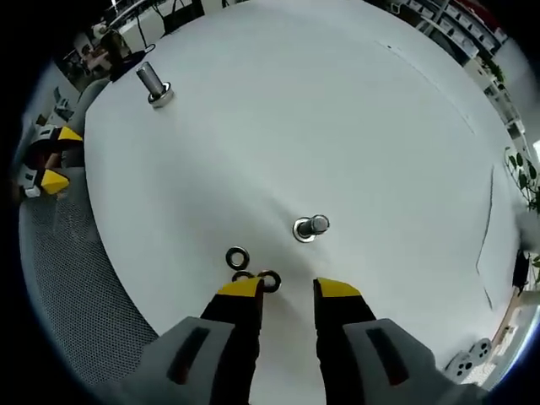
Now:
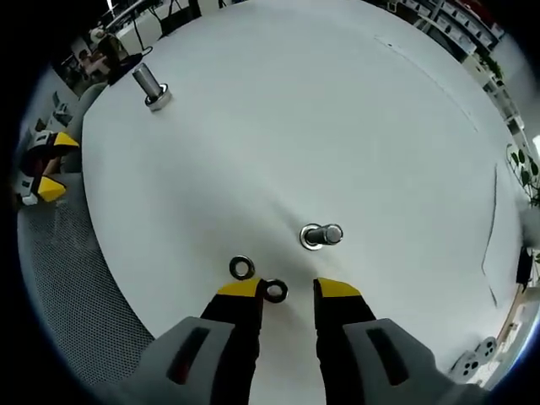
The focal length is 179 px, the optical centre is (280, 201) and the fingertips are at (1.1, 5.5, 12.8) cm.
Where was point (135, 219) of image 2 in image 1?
[136, 214]
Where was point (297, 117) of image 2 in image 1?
[294, 117]
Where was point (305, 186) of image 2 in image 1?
[298, 183]
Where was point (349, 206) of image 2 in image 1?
[340, 201]
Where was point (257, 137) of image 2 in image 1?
[255, 136]
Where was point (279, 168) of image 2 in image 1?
[275, 165]
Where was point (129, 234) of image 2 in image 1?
[130, 228]
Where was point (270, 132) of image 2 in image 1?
[267, 132]
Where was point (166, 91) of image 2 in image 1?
[169, 89]
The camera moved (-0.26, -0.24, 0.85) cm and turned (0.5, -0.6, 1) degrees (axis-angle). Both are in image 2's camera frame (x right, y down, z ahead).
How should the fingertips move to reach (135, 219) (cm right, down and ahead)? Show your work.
In image 1: (136, 214)
Lens distortion: too large to triangulate
Depth: about 13.6 cm
Right of the camera: about -14.8 cm
Down from the camera: about 1.8 cm
From the fingertips = (right, down, depth) - fingertips = (-14.8, 1.8, 13.6) - (1.1, 5.5, 12.8) = (-15.9, -3.7, 0.8) cm
Between the fingers? no
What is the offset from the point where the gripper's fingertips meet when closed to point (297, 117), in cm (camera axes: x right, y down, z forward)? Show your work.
In image 1: (294, 117)
Lens distortion: small
With the camera's turn undone = (294, 117) rotated by (-0.5, 0.6, -1) degrees = (294, 119)
Parallax in x = 294 - 297 = -3 px, too small to triangulate
Depth: about 15.6 cm
Right of the camera: about 1.6 cm
Down from the camera: about -8.0 cm
From the fingertips = (right, down, depth) - fingertips = (1.6, -8.0, 15.6) - (1.1, 5.5, 12.8) = (0.5, -13.5, 2.8) cm
Between the fingers? no
